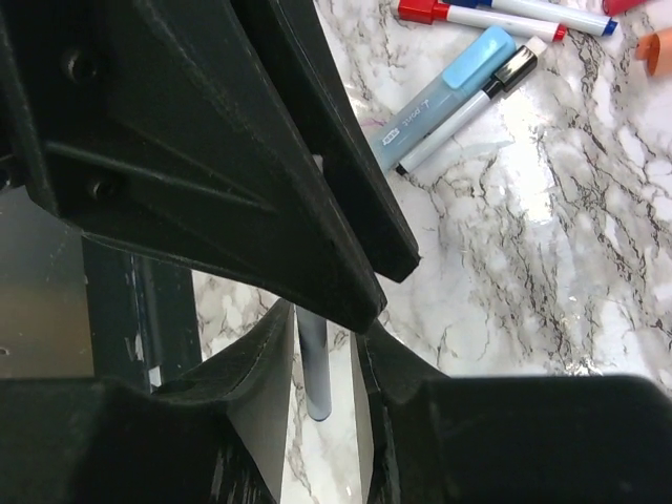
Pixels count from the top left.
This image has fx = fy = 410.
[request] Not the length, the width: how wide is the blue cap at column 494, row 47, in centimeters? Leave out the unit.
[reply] 2.2
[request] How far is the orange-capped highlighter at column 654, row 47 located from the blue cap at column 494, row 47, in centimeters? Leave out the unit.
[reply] 8.1
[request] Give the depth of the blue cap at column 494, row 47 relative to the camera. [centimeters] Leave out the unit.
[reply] 24.4
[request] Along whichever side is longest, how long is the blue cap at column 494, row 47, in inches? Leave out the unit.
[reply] 1.7
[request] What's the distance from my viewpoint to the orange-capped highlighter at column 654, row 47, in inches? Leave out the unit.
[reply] 8.6
